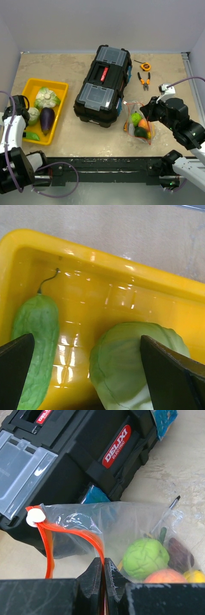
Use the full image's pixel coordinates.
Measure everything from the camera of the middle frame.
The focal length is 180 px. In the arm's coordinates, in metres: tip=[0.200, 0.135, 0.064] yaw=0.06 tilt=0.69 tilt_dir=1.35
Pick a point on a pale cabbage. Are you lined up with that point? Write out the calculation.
Pale cabbage: at (134, 367)
Spot straight below the gripper: (76, 320)
Error right in the image ≈ 0.034 m
Error up in the image ≈ -0.019 m
Image right, in the arm's axes = (cos(yaw), sin(yaw)) = (cos(0.06), sin(0.06)) = (0.998, 0.060)
Image up, in the arm's axes = (-sin(yaw), cos(yaw)) = (-0.060, 0.998)
Move = error right × image right + error up × image up = 0.034 × (0.998, 0.060) + (-0.019) × (-0.060, 0.998) = (0.035, -0.017) m
Target = tip + move = (0.200, 0.135) + (0.035, -0.017) = (0.235, 0.118) m
Distance to move = √(0.035² + (-0.017)²) = 0.039 m
Lined up (within 0.02 m)? 0.039 ≥ 0.02, so no
